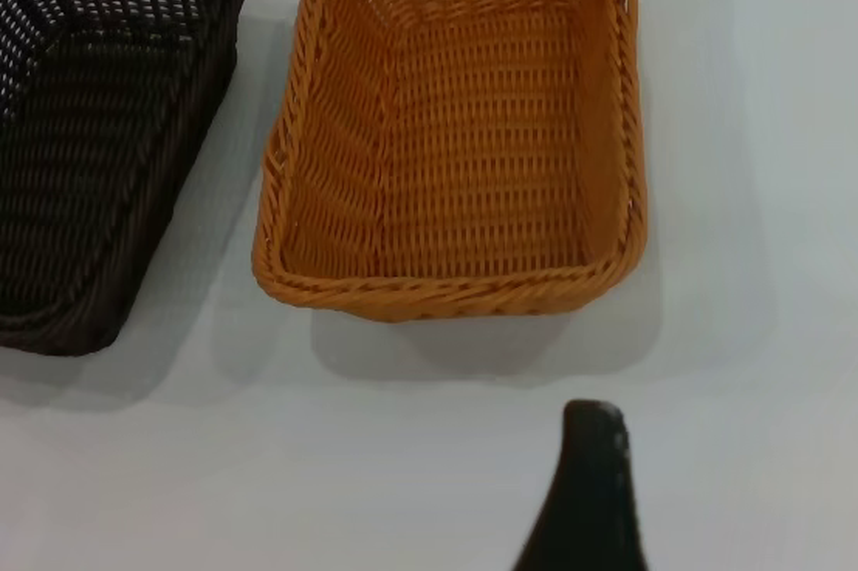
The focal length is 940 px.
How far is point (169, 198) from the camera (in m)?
0.567
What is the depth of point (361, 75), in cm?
59.0
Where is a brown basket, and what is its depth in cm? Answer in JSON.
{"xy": [465, 95], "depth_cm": 59.9}
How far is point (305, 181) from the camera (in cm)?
50.4
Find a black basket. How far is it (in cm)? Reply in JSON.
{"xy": [101, 126], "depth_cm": 62.8}
